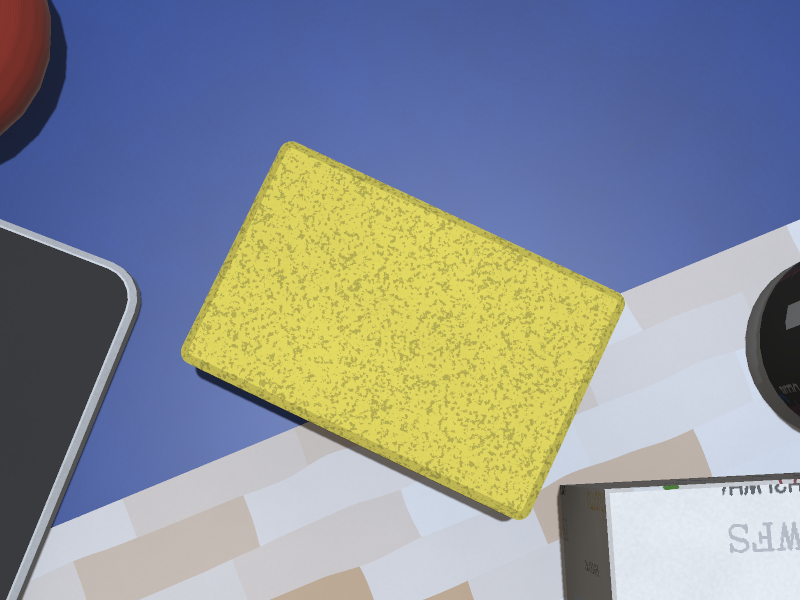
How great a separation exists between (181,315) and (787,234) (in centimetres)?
15.7

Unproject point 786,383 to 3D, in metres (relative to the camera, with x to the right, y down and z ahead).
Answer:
(0.090, 0.020, 0.327)

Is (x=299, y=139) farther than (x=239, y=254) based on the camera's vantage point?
Yes

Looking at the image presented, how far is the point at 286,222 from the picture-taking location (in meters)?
0.318

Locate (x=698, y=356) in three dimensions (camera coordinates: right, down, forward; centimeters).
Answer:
(7.6, 1.4, 35.5)

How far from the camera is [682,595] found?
269mm

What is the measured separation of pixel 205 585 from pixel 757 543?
0.143m

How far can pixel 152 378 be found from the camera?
355 millimetres

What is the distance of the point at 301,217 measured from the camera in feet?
1.044

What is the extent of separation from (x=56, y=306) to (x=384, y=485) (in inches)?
3.68

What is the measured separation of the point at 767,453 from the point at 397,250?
11.1cm

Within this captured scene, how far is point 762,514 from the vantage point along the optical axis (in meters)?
0.271

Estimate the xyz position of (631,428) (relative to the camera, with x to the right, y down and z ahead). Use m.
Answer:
(0.058, 0.032, 0.353)

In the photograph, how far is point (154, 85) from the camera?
0.365 metres

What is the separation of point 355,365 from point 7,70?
0.106 meters

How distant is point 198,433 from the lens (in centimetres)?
35.4

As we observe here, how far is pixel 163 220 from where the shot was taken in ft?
1.182

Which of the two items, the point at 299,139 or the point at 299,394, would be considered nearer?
the point at 299,394

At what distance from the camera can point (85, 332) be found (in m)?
0.348

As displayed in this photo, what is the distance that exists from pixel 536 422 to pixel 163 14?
0.148m
